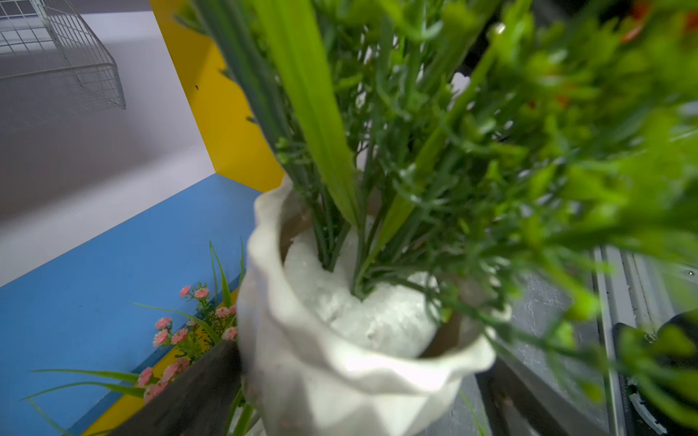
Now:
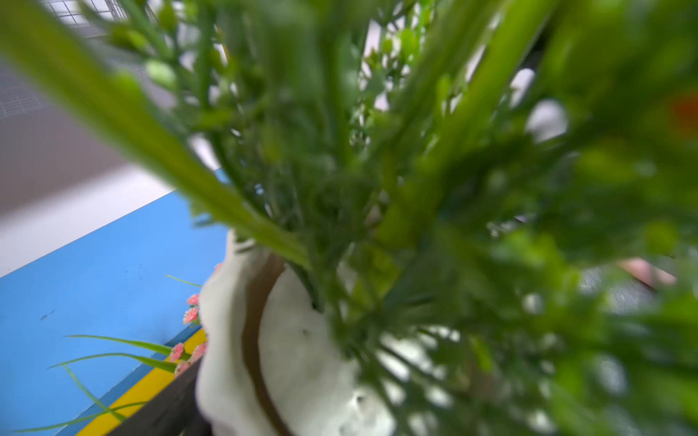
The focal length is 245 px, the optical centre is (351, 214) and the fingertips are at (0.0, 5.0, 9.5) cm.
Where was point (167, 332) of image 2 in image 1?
[133, 360]
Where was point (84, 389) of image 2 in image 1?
[50, 421]
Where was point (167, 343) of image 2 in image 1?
[134, 370]
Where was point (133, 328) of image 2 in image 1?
[96, 358]
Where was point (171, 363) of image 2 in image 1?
[139, 388]
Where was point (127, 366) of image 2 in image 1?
[94, 395]
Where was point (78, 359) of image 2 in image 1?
[44, 392]
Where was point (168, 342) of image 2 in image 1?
[135, 368]
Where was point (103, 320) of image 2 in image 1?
[64, 352]
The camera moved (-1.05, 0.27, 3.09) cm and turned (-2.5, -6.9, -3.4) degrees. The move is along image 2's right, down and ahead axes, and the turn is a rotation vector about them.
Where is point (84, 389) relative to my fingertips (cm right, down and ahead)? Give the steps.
Same point in image 1: (50, 421)
Lens distortion: small
With the camera's turn undone = (50, 421) rotated by (2.5, 6.9, 3.4) degrees = (113, 365)
Shift in x = 113 - 84 = 29 px
Pixels from centre = 113 - 351 = -238 px
Depth = (focal length * move right - pixels from centre * move ahead) / shift = (245 * (-1.05) - (-238) * 3.09) / 29 = (-257.25 - (-735.42)) / 29 = 478.17 / 29 = 16.5 cm
Right of the camera: about -18.1 cm
Down from the camera: about 11.0 cm
Offset = (right, down, depth) - fingertips = (-18.1, 11.0, 16.5) - (0.0, 5.0, 9.5) = (-18.1, 6.0, 7.0) cm
Between the fingers? no
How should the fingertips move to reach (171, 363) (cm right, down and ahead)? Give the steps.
Same point in image 1: (139, 388)
Lens distortion: small, but non-square pixels can throw off triangulation
Depth: about 16.4 cm
Right of the camera: about -12.1 cm
Down from the camera: about 9.4 cm
Offset = (right, down, depth) - fingertips = (-12.1, 9.4, 16.4) - (0.0, 5.0, 9.5) = (-12.1, 4.4, 6.9) cm
Between the fingers? no
